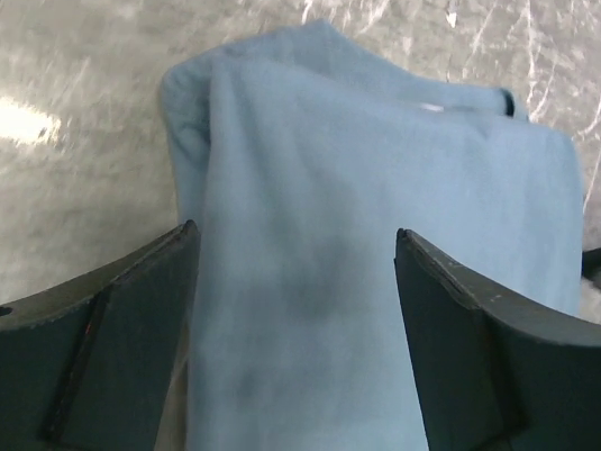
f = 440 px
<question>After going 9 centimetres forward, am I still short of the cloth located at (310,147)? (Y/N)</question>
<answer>N.</answer>
